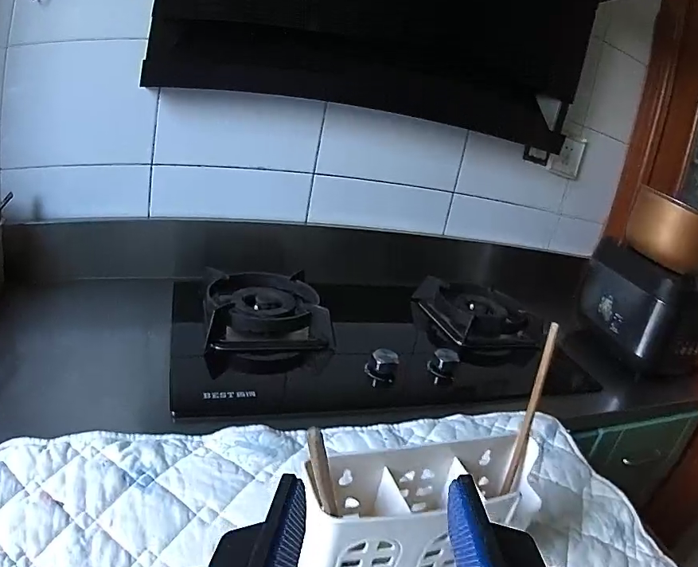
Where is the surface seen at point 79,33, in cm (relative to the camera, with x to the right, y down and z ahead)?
(-50.3, -49.3, 74.0)

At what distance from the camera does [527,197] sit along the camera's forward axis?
1.168 m

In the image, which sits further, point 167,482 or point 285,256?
point 285,256

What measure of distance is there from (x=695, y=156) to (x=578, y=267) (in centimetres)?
47.3

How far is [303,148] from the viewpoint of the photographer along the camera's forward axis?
97.3 cm

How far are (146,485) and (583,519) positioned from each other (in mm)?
484

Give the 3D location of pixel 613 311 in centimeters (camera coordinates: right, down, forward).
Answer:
(55.9, 4.3, 93.7)

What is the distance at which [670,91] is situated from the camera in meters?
1.060

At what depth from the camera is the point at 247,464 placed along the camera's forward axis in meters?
0.482

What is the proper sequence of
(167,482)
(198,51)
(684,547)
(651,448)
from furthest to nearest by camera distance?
1. (684,547)
2. (651,448)
3. (198,51)
4. (167,482)

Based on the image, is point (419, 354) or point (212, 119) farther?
point (212, 119)

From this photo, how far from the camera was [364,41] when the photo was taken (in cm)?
83.7

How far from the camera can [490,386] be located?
76.4 centimetres

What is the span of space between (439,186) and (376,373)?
0.534 m

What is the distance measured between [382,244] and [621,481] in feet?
2.424

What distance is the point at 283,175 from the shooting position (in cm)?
98.4

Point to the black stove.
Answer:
(371, 344)

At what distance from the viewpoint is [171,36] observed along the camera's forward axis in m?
0.754
